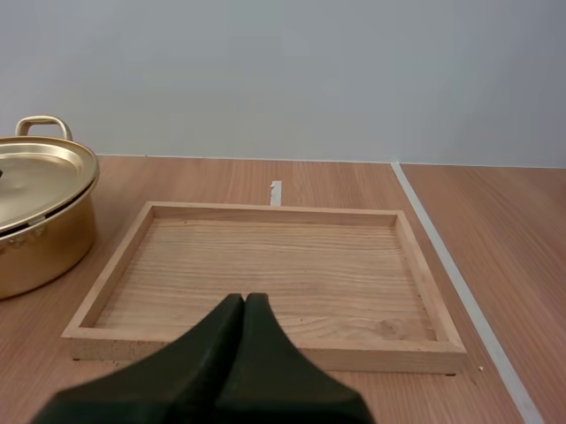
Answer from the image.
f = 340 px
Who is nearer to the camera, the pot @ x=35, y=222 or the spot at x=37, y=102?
the pot @ x=35, y=222

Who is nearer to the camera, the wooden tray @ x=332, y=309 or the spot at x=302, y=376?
the spot at x=302, y=376

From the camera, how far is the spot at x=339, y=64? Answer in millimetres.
403 millimetres or so.

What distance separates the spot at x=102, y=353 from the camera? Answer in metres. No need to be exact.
0.23 metres or so.

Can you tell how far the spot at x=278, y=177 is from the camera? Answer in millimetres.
Roughly 444 millimetres.

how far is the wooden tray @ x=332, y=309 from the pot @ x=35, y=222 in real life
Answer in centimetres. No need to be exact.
I get 23 centimetres.

